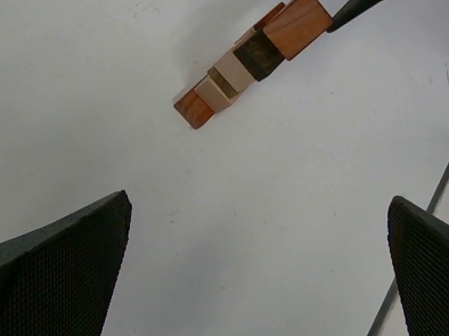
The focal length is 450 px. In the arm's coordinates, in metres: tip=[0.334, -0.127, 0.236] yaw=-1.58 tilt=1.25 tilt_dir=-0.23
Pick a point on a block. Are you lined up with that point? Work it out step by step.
Block: at (296, 26)
Where the gripper would land if lowered vertically: (101, 247)
Offset right in the picture: about 0.082 m
Offset up in the picture: about 0.145 m
Picture right, in the arm's axes = (cos(yaw), sin(yaw)) = (cos(-1.58), sin(-1.58)) = (-0.009, -1.000)
Picture up, in the arm's axes = (-sin(yaw), cos(yaw)) = (1.000, -0.009)
Move = offset right * picture right + offset up * picture up = 0.082 * (-0.009, -1.000) + 0.145 * (1.000, -0.009) = (0.144, -0.083) m
Target = tip + move = (0.334, -0.127) + (0.144, -0.083) = (0.478, -0.210) m
Distance to move = sqrt(0.144^2 + (-0.083)^2) = 0.166 m
Lined up (within 0.02 m)? 0.166 >= 0.02, so no
